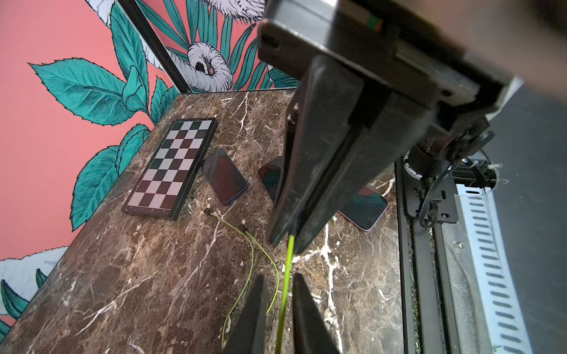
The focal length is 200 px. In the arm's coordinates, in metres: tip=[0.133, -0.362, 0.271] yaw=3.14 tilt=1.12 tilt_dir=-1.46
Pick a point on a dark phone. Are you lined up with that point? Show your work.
Dark phone: at (227, 181)
Where the gripper would land if lowered straight down: (321, 314)
Offset right in the picture ~ -0.182 m
Offset up in the picture ~ 0.245 m
Picture right, in the arm's axes = (cos(yaw), sin(yaw)) = (cos(3.14), sin(3.14)) = (-1.000, 0.002)
Picture up, in the arm's axes = (-sin(yaw), cos(yaw)) = (-0.002, -1.000)
Move = offset right * picture right + offset up * picture up = -0.182 * (-1.000, 0.002) + 0.245 * (-0.002, -1.000) = (0.182, -0.245) m
Goal = tip + move = (0.133, -0.362) + (0.182, -0.245) = (0.315, -0.607) m
Distance to move = sqrt(0.182**2 + (-0.245)**2) = 0.305 m
Lined up (within 0.02 m)? 0.305 >= 0.02, so no
